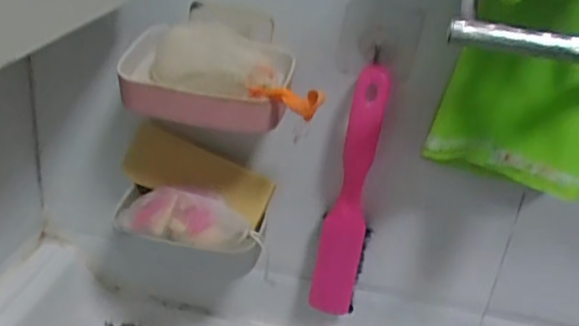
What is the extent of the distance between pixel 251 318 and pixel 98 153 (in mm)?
224

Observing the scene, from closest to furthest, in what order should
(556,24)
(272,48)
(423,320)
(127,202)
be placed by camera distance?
(556,24) → (272,48) → (127,202) → (423,320)

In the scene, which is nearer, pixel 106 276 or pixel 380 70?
pixel 380 70

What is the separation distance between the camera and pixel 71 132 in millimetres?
580

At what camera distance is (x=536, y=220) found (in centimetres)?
53.0

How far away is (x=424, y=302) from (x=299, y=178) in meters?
0.188

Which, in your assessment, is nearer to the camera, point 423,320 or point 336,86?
point 336,86

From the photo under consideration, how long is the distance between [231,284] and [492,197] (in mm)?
269

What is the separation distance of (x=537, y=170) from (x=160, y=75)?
0.901 feet

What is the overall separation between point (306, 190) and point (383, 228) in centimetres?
8.2

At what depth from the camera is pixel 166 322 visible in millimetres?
634

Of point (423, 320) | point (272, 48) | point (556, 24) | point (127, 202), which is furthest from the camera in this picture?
point (423, 320)

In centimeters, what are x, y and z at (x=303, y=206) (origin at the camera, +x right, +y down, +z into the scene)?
(1.2, 3.9, 55.7)

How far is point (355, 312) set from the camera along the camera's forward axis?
611 millimetres

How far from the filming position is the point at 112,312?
643 millimetres

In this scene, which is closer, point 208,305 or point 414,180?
point 414,180

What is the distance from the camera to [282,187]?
0.542m

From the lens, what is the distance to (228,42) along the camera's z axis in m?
0.446

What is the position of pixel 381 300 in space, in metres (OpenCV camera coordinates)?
(0.090, 0.134, 0.603)

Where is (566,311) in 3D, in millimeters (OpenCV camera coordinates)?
(258, 138, 576)

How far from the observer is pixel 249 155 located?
1.695 feet

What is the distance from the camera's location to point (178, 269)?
631mm

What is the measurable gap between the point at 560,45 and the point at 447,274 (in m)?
0.271
